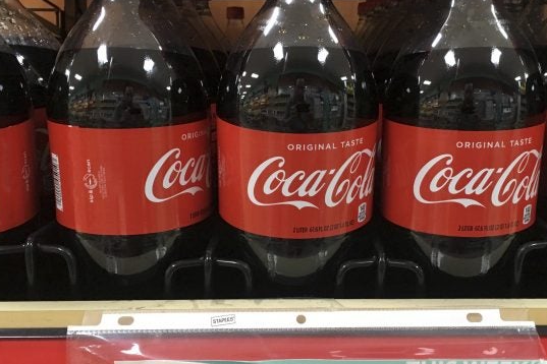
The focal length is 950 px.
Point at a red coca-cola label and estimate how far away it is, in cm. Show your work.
Pixel: (460, 178)
Opposite edges: (383, 176), (536, 182)
Size in the image = √((536 - 383)² + (182 - 176)²) = 153 px
Physical size ≈ 10.7 cm
Distance from the camera = focal length · physical size / size in the image = 950 · 10.7 / 153 = 66.4 cm
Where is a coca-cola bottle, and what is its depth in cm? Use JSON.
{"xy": [296, 124], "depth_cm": 65.2}
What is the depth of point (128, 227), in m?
0.67
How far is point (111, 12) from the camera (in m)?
0.73
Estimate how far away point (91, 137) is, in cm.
65.1
